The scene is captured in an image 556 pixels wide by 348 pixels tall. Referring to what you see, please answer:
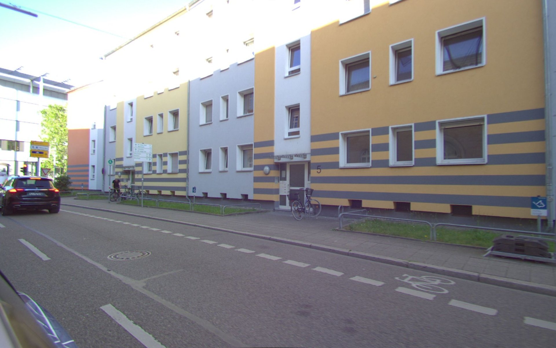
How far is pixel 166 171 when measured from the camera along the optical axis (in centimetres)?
1947

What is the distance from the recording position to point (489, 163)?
8.12m

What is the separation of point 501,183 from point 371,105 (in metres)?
4.54

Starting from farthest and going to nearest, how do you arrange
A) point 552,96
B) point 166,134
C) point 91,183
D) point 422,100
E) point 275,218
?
point 91,183 > point 166,134 > point 275,218 > point 422,100 > point 552,96

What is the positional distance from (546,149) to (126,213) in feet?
50.8

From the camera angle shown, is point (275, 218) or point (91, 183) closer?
point (275, 218)

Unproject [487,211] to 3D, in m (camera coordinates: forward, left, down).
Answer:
(8.11, -6.00, 1.06)

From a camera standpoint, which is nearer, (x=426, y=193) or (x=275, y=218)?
(x=426, y=193)

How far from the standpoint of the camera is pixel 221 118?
1615 centimetres

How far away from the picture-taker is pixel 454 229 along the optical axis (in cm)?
803

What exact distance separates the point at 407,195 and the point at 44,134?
63.1 m

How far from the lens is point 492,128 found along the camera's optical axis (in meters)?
8.07

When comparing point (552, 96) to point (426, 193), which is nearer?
point (552, 96)

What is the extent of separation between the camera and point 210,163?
1788cm

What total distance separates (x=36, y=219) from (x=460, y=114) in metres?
15.2

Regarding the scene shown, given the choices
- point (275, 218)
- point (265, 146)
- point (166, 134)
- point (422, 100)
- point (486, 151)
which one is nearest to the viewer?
point (486, 151)

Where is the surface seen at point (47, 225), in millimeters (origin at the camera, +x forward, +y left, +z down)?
(9539, 7463, 1685)

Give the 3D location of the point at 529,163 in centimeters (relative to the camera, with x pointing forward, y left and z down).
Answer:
(756, -670, -26)

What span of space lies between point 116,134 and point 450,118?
2417cm

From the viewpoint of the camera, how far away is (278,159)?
521 inches

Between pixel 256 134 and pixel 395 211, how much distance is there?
729 cm

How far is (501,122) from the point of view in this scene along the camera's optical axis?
313 inches

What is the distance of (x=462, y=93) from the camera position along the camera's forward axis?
28.2 ft
